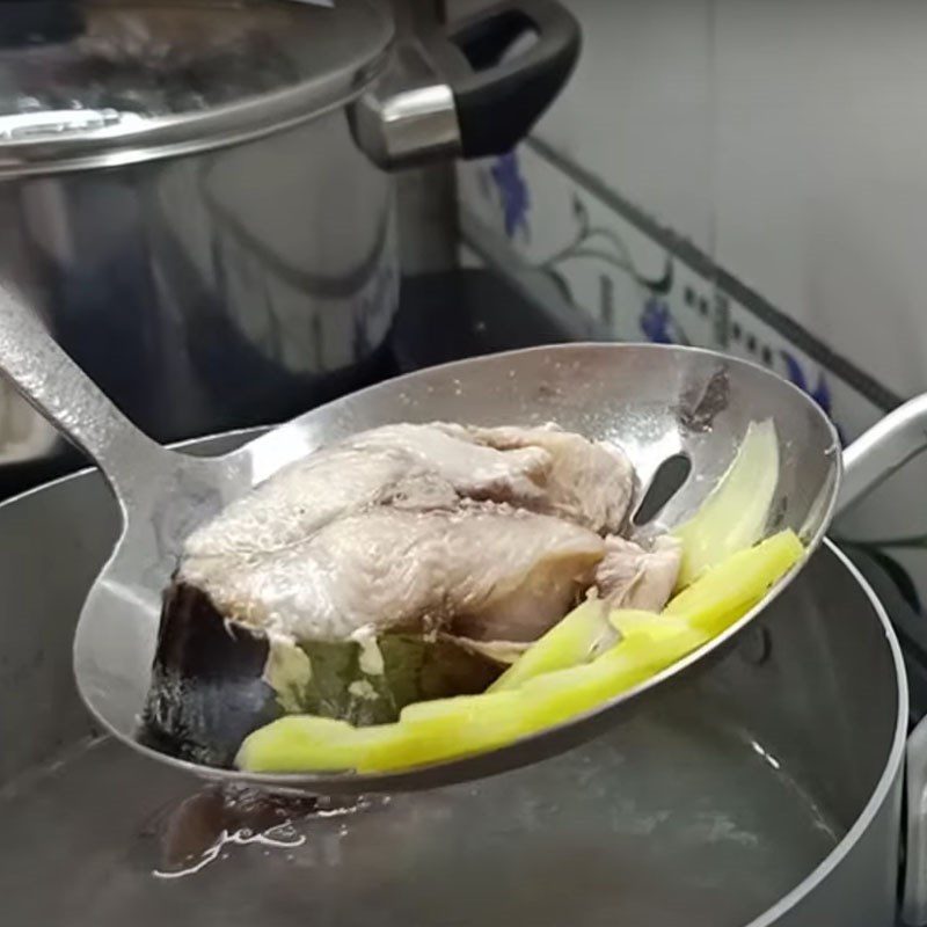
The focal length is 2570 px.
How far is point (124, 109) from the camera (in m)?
0.423
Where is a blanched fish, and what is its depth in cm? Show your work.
Position in the image: (385, 576)
Edge pixels: (153, 673), (630, 474)
Size in pixels = √((630 − 153)² + (673 − 474)²) = 517 px
True size ≈ 7.3 cm
Depth = focal length × true size ÷ size in pixels = 2570 × 7.3 ÷ 517 = 36.3 cm
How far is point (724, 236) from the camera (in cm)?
46.8
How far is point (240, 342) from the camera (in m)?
0.433
